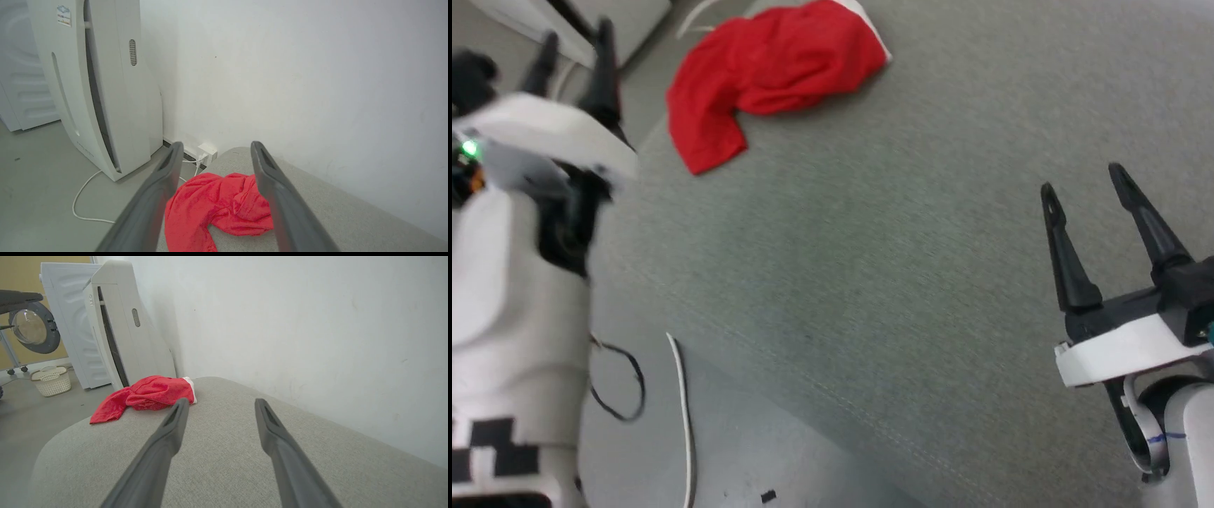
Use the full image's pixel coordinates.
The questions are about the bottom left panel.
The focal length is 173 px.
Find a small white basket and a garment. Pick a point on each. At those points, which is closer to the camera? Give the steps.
Small white basket: at (50, 380), depth ≈ 124.4 cm
Garment: at (147, 395), depth ≈ 37.1 cm
Depths: 37.1 < 124.4
Closer: garment
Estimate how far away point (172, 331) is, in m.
1.064
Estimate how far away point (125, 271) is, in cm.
76.5
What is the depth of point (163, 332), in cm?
117.0
